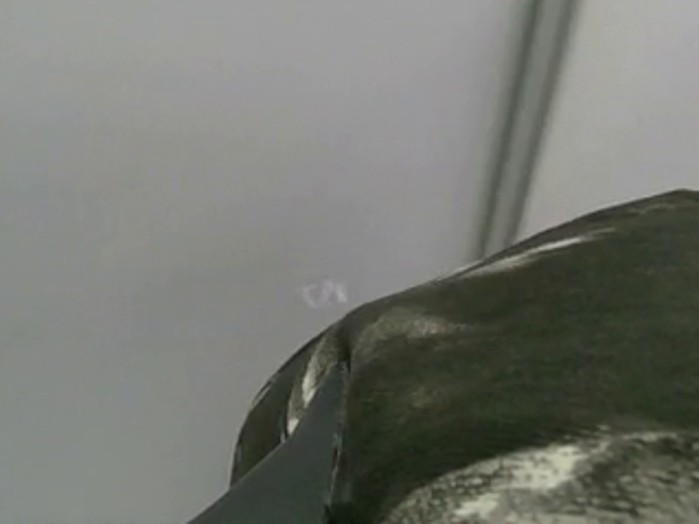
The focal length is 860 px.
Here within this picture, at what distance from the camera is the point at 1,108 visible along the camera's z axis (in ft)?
0.97

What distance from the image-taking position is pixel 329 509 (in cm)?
8.3

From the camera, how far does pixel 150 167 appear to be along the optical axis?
1.193 ft

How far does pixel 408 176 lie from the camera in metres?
0.53

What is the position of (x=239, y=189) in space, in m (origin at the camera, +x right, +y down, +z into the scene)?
(-0.052, -0.035, 0.418)

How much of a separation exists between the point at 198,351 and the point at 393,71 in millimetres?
184

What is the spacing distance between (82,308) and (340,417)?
11.56 inches

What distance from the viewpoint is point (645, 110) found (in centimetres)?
53.9

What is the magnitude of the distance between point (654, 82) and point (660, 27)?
0.04m

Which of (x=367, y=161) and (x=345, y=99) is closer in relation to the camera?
(x=345, y=99)

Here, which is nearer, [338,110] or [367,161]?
[338,110]

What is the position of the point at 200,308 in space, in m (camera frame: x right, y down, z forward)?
(-0.076, 0.024, 0.446)

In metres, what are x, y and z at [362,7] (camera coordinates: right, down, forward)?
(0.007, -0.121, 0.409)

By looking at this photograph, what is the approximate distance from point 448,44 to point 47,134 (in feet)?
0.81

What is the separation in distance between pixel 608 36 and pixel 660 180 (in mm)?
103

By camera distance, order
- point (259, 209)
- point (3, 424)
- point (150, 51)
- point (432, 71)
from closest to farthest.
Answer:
point (150, 51), point (3, 424), point (259, 209), point (432, 71)

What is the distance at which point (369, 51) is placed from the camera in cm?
43.2

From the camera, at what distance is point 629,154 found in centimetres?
56.5

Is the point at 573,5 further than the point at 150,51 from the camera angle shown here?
Yes

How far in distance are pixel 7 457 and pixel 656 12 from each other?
424 mm

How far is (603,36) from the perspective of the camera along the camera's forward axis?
20.92 inches

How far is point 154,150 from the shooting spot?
360mm

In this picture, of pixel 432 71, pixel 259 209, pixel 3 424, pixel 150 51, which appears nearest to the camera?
pixel 150 51
